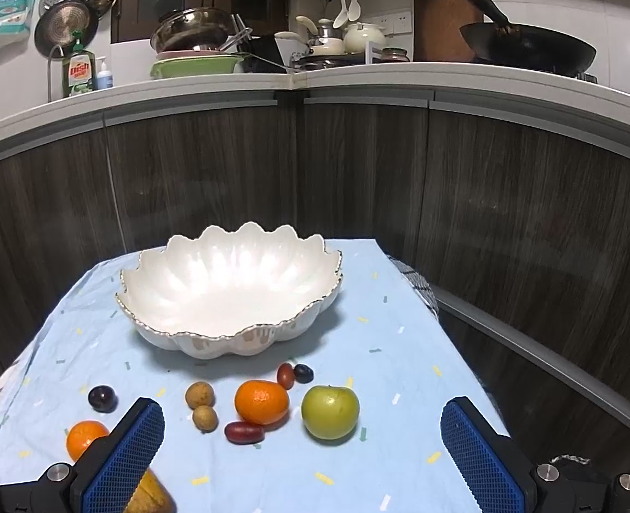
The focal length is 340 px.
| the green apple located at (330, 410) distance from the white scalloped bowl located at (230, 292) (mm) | 273 |
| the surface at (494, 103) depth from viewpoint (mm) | 405 |
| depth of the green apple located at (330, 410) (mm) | 241 |
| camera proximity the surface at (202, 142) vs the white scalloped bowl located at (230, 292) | white scalloped bowl located at (230, 292) |
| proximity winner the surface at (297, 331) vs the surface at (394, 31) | surface at (297, 331) |
